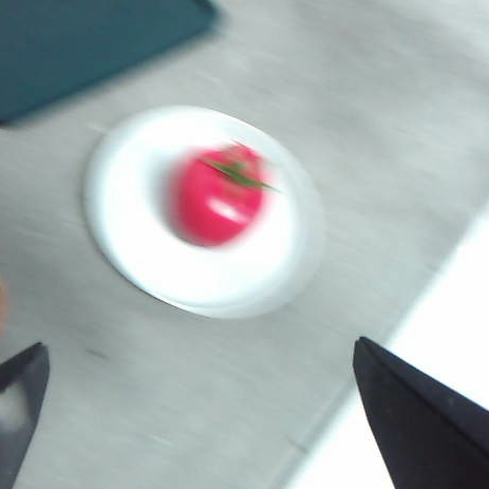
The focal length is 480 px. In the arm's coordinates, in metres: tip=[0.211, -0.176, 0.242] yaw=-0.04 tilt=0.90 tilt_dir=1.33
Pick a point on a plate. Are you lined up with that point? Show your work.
Plate: at (245, 277)
Spot straight below the gripper: (122, 451)
Gap right in the image ≈ 0.087 m
Gap up in the image ≈ 0.130 m
Image right, in the arm's axes = (cos(yaw), sin(yaw)) = (cos(-0.04), sin(-0.04)) = (0.999, -0.040)
Image up, in the arm's axes = (-sin(yaw), cos(yaw)) = (0.040, 0.999)
Move = gap right · image right + gap up · image up = 0.087 · (0.999, -0.040) + 0.130 · (0.040, 0.999) = (0.092, 0.126) m
Goal = tip + move = (0.211, -0.176) + (0.092, 0.126) = (0.303, -0.050) m
Distance to move = √(0.092² + 0.126²) = 0.156 m
Lined up (within 0.02 m)? 0.156 ≥ 0.02, so no
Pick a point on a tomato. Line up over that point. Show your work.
Tomato: at (220, 184)
Spot straight below the gripper: (122, 451)
Gap right in the image ≈ 0.049 m
Gap up in the image ≈ 0.171 m
Image right, in the arm's axes = (cos(yaw), sin(yaw)) = (cos(-0.04), sin(-0.04)) = (0.999, -0.040)
Image up, in the arm's axes = (-sin(yaw), cos(yaw)) = (0.040, 0.999)
Move = gap right · image right + gap up · image up = 0.049 · (0.999, -0.040) + 0.171 · (0.040, 0.999) = (0.056, 0.169) m
Goal = tip + move = (0.211, -0.176) + (0.056, 0.169) = (0.267, -0.007) m
Distance to move = √(0.056² + 0.169²) = 0.178 m
Lined up already (within 0.02 m)? 0.178 ≥ 0.02, so no
